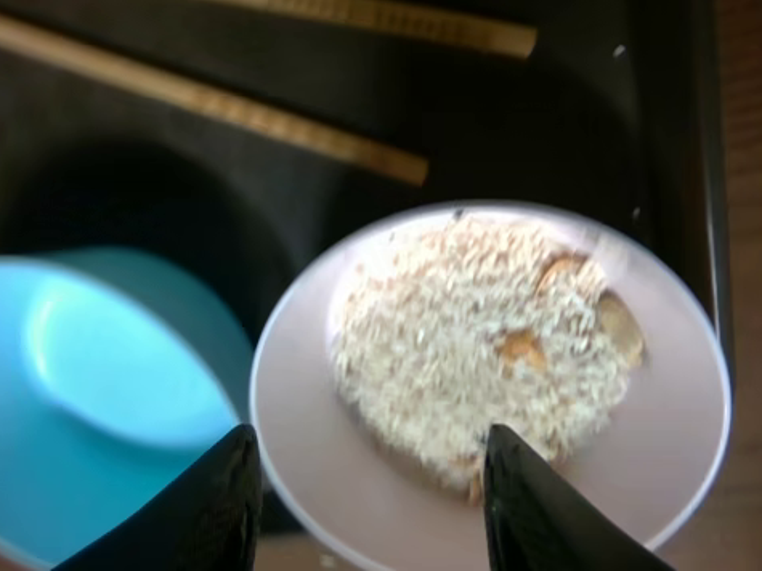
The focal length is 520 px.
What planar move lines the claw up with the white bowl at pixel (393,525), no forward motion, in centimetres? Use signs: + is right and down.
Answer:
(0.9, 6.9)
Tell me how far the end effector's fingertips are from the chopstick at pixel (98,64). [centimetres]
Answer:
14.4
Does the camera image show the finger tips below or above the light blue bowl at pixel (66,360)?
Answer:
below
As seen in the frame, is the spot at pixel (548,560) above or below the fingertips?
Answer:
below
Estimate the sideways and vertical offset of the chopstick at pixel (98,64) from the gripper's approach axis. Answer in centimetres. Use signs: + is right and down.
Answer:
(-8.2, -6.5)
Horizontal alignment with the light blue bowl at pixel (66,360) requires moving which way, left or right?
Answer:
left
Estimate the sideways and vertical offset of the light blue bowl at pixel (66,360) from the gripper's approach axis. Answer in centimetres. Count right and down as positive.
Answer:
(-11.7, 4.1)
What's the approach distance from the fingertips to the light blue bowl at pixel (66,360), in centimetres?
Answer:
9.8
